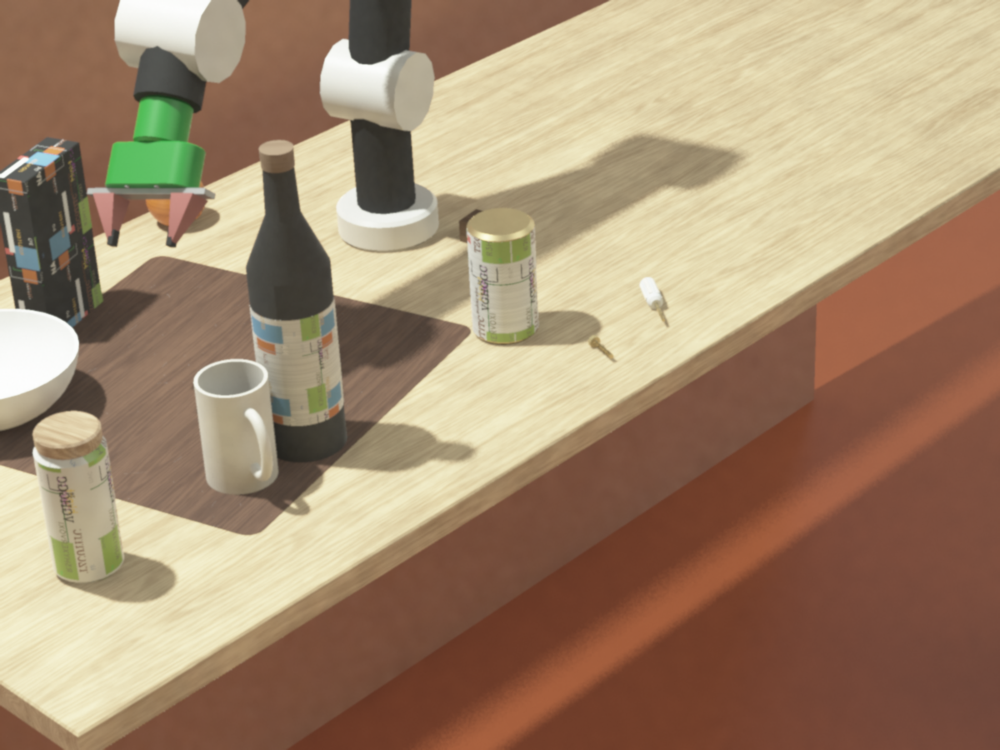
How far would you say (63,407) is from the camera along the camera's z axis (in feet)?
7.492

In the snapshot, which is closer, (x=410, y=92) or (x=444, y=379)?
(x=444, y=379)

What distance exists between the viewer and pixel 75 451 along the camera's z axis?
1.962 m

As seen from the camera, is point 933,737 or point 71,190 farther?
point 933,737

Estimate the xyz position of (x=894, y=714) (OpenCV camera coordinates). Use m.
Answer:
(0.549, 0.473, 3.309)

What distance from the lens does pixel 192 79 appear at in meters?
2.175

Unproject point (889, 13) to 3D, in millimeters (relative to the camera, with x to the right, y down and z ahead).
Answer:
(495, -459, 3021)

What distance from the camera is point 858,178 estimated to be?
8.617 ft

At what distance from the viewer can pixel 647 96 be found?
9.313 ft

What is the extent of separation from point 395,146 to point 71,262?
35.9 centimetres

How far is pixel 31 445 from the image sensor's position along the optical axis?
2227 millimetres

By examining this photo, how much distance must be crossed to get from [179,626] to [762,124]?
1089 millimetres

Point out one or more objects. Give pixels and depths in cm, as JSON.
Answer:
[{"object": "bottle", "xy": [295, 318], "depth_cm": 210.3}, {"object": "can", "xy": [502, 276], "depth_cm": 230.5}]

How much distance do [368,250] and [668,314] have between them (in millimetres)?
349

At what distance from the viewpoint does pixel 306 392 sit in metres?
2.143

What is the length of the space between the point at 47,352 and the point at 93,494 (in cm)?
36.7

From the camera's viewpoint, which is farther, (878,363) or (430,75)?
(878,363)

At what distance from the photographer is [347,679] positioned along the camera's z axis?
3352mm
